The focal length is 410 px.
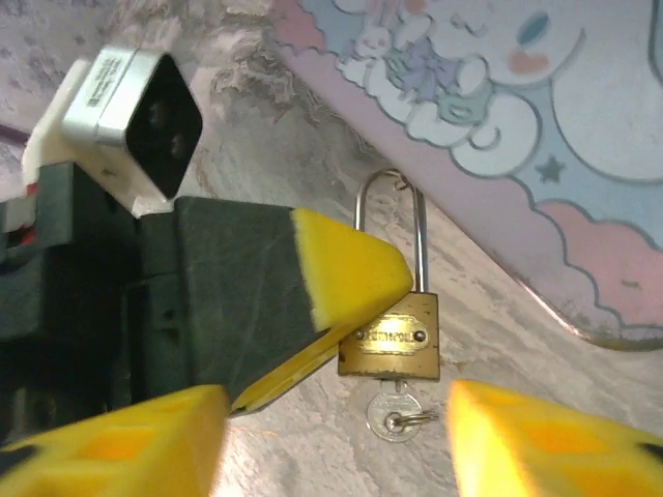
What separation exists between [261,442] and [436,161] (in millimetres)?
182

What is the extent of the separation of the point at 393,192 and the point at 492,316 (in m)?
0.075

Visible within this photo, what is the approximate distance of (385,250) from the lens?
11.9 centimetres

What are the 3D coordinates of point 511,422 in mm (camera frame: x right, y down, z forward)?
(31, 30, 70)

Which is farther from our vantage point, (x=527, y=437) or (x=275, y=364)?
(x=275, y=364)

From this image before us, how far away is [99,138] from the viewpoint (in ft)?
0.403

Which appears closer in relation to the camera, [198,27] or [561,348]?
[561,348]

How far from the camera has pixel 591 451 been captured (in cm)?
6.2

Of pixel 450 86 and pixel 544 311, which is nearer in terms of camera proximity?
pixel 450 86

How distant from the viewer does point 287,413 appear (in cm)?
21.0

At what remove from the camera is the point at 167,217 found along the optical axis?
0.380 feet

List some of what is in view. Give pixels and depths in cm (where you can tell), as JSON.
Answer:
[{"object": "slim silvery key", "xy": [395, 414], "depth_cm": 17.5}, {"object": "pale blue cartoon-printed tin", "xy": [580, 155], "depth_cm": 8.6}, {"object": "thin silver shackle", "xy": [421, 243]}]

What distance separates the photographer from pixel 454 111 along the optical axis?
0.342 feet

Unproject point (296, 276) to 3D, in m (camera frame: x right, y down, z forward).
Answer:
(-0.009, 0.007, 0.103)

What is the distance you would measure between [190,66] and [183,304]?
0.317 metres

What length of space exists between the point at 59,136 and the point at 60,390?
80mm

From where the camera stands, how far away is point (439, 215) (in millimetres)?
182

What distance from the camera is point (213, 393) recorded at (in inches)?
3.44
